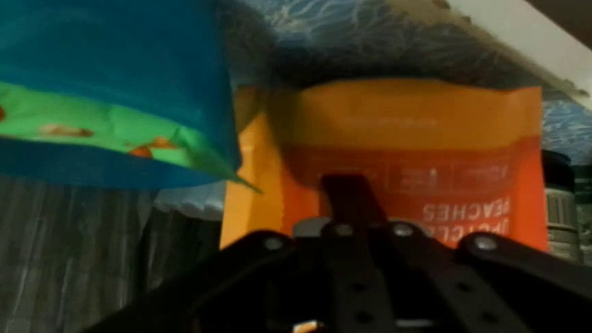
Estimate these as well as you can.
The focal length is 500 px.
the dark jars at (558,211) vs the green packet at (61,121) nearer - The green packet
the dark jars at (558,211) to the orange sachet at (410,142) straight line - 5.6 inches
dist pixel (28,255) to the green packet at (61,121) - 8.4 inches
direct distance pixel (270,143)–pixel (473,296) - 3.9 inches
